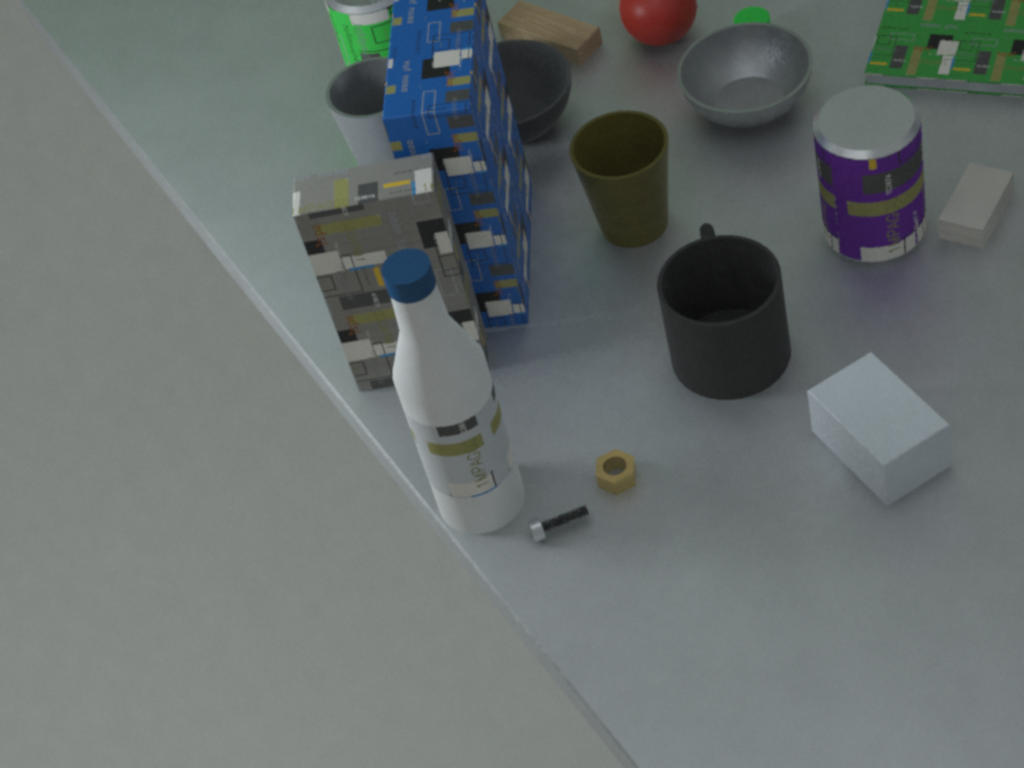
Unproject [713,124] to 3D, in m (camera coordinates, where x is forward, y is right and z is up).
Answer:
(1.597, 0.158, 0.203)

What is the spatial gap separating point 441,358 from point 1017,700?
404 mm

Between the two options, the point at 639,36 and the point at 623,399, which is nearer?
the point at 623,399

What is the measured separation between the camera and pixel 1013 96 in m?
1.554

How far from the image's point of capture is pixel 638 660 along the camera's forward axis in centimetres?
128.8

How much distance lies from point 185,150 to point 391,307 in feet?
1.198

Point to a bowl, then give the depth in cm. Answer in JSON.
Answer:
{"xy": [745, 73], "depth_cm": 161.9}

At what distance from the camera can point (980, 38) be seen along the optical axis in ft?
5.200

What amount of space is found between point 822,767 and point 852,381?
10.53 inches

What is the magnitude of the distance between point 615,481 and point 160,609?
116.2 centimetres

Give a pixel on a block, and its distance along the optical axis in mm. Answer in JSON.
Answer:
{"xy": [551, 31], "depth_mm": 1679}

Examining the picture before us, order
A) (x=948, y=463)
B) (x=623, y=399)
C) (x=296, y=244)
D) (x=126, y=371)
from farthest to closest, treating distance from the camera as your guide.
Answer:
(x=126, y=371) > (x=296, y=244) > (x=623, y=399) > (x=948, y=463)

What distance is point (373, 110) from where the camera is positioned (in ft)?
5.296

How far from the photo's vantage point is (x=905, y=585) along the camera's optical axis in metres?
1.287

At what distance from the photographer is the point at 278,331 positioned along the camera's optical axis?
156.7cm

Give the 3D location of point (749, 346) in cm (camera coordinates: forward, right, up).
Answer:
(137.5, 16.0, 2.5)

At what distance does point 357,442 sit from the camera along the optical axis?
99.09 inches

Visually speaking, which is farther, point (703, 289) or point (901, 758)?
point (703, 289)

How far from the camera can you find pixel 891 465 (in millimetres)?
1301
